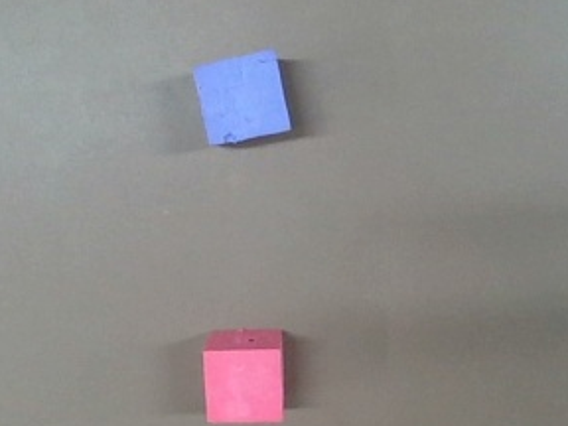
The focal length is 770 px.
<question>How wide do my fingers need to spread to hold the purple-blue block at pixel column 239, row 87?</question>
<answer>Approx. 2.3 inches.</answer>
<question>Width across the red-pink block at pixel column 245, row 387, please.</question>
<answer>Approx. 2.4 inches.</answer>
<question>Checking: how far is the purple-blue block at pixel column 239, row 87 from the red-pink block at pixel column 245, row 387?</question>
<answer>Approx. 8.9 inches.</answer>
